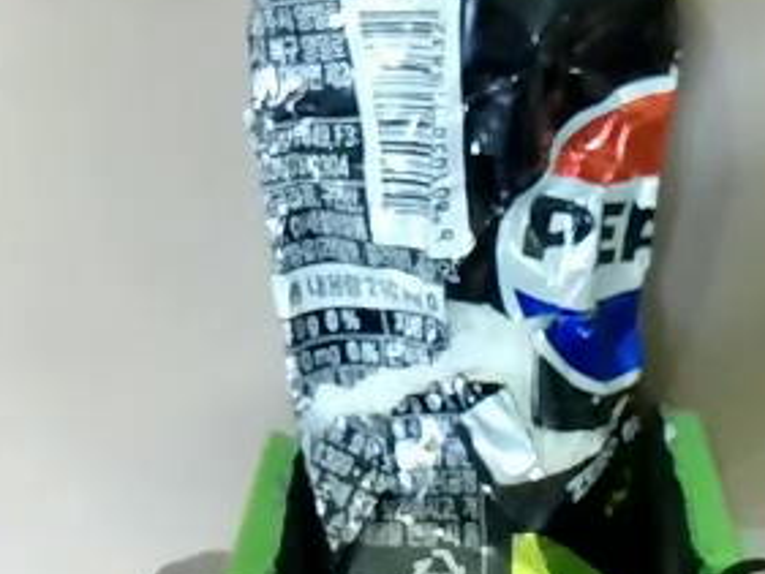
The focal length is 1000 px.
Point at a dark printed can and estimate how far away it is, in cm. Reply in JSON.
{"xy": [464, 28], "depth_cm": 10.8}
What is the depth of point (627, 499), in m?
0.14
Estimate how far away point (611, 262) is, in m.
0.13
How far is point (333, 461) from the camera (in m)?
0.13
